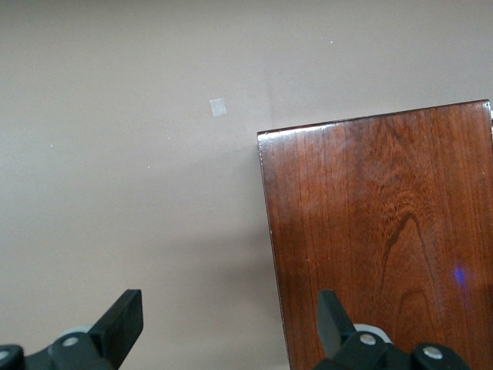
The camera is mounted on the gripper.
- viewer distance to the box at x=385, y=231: 33.6 cm.
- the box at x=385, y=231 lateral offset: Right: 16.5 cm.
